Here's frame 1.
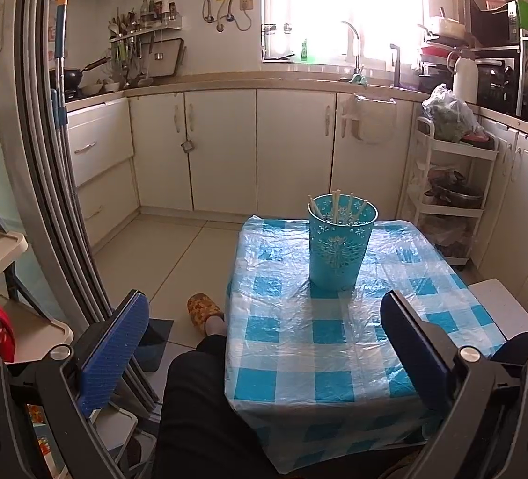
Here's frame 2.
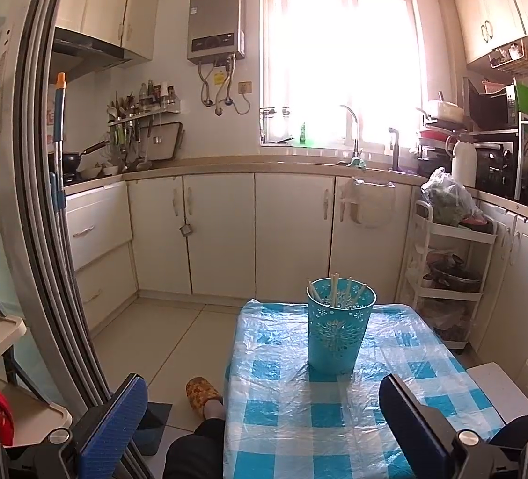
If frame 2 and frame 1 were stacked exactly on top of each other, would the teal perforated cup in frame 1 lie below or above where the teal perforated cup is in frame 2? Above.
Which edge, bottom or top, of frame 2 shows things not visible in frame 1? Top.
